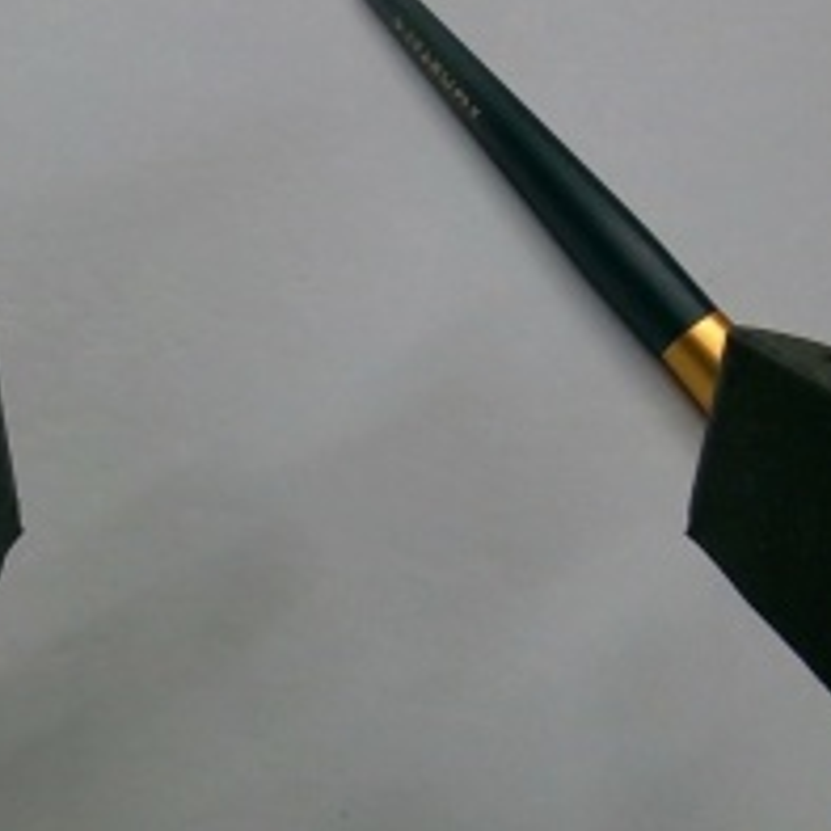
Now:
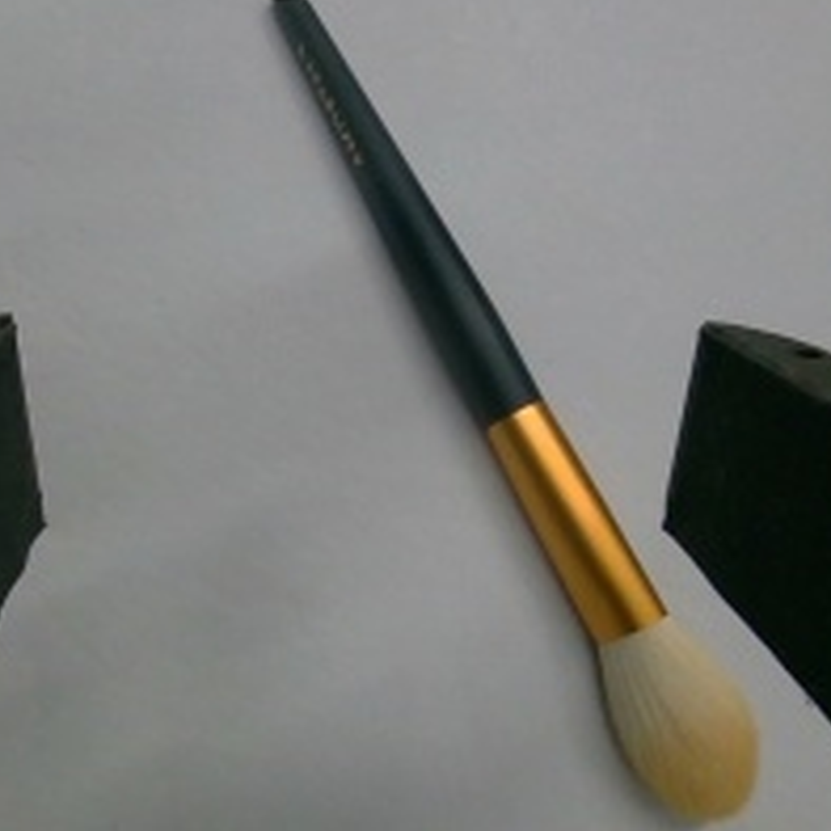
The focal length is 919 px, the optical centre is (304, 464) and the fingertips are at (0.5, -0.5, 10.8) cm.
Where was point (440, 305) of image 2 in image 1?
[586, 234]
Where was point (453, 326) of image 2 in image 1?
[603, 253]
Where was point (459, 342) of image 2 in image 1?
[613, 268]
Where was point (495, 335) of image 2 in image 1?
[652, 252]
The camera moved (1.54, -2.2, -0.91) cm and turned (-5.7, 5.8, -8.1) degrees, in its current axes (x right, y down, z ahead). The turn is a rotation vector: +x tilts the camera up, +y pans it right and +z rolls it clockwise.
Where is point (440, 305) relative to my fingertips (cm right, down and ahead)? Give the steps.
Same point in image 1: (586, 234)
Lens distortion: small
Without the rotation = (586, 234) rotated by (5.7, -5.8, 8.1) degrees = (529, 178)
Disparity in y = 178 - 305 = -127 px
Pixels from centre = 178 - 464 = -286 px
Depth = (focal length × move down - pixels from centre × move ahead) / disparity = (919 × (-2.2) - (-286) × (-0.91)) / (-127) = (-2021.8 - 260.26) / (-127) = -2282.06 / (-127) = 18.0 cm
Right of the camera = (x - centre x) × depth / focal length = (440 - 304) × 18.0 / 919 = 2.7 cm
Down from the camera = (y - centre y) × depth / focal length = (305 - 464) × 18.0 / 919 = -3.1 cm
From the fingertips = (right, down, depth) - fingertips = (2.7, -3.1, 18.0) - (0.5, -0.5, 10.8) = (2.2, -2.6, 7.2) cm
If I closed now, would that point be between the fingertips? no
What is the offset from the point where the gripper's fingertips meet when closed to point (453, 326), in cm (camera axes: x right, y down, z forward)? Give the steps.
Same point in image 1: (603, 253)
Lens distortion: small
Without the rotation = (603, 253) rotated by (5.7, -5.8, 8.1) degrees = (542, 200)
Disparity in y = 200 - 326 = -126 px
Pixels from centre = 200 - 464 = -264 px
Depth = (focal length × move down - pixels from centre × move ahead) / disparity = (919 × (-2.2) - (-264) × (-0.91)) / (-126) = (-2021.8 - 240.24) / (-126) = -2262.04 / (-126) = 18.0 cm
Right of the camera = (x - centre x) × depth / focal length = (453 - 304) × 18.0 / 919 = 2.9 cm
Down from the camera = (y - centre y) × depth / focal length = (326 - 464) × 18.0 / 919 = -2.7 cm
From the fingertips = (right, down, depth) - fingertips = (2.9, -2.7, 18.0) - (0.5, -0.5, 10.8) = (2.4, -2.2, 7.2) cm
If I closed now, would that point be between the fingertips? no
